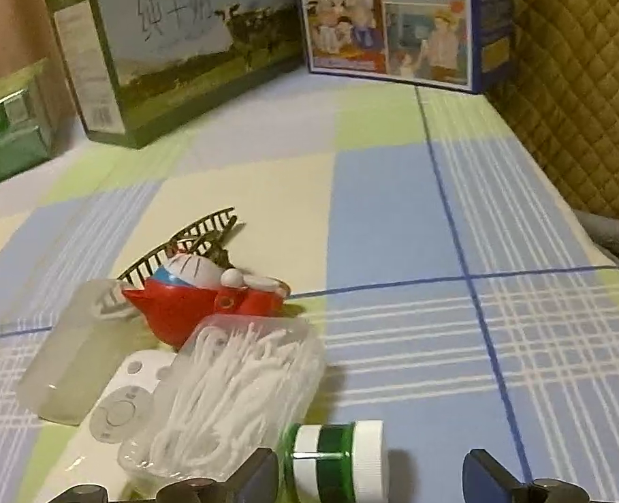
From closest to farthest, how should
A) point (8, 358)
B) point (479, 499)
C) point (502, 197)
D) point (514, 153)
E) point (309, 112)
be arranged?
point (479, 499) < point (8, 358) < point (502, 197) < point (514, 153) < point (309, 112)

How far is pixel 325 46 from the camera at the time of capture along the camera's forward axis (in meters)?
0.581

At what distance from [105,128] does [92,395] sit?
374 mm

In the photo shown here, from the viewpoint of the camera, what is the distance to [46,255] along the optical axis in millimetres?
368

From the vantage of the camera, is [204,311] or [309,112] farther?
[309,112]

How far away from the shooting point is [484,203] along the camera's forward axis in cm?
32.1

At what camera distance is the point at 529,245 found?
0.279m

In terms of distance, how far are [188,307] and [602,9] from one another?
23.91 inches

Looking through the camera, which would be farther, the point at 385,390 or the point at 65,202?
the point at 65,202

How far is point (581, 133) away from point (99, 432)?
0.646 meters

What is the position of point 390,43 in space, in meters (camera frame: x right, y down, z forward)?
(0.081, -0.229, 0.521)

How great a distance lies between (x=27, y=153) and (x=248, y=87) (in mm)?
276

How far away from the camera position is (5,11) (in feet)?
4.221

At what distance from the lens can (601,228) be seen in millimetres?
627

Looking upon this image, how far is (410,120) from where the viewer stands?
44.7cm

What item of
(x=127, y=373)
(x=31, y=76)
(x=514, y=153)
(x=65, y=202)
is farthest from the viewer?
(x=31, y=76)

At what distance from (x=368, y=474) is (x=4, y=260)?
0.369m

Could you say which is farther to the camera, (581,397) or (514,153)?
(514,153)

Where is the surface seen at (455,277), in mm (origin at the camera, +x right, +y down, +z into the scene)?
(78, 13, 266)

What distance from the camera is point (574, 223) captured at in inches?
11.48

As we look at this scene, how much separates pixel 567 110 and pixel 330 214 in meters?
0.433

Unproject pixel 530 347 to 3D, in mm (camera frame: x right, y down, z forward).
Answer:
(102, 43, 217)

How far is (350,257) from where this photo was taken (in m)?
0.295
